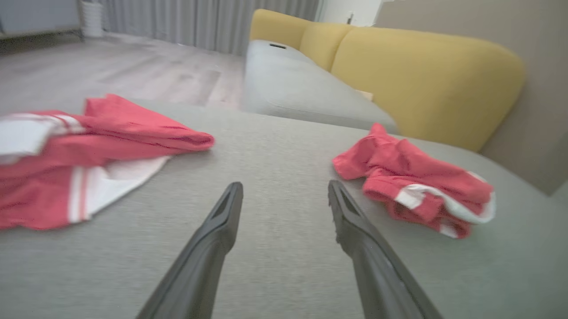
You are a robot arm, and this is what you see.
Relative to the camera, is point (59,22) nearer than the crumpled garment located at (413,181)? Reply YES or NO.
NO
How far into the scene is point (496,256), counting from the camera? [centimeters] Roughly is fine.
The camera is 27 centimeters from point (496,256).
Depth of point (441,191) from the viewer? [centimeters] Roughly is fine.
Depth: 24 centimeters.
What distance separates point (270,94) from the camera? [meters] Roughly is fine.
Estimated at 0.76 meters.
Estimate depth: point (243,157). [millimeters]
Close to 309 millimeters.
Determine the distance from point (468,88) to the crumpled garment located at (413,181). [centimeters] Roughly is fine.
About 71 centimeters, straight-line.
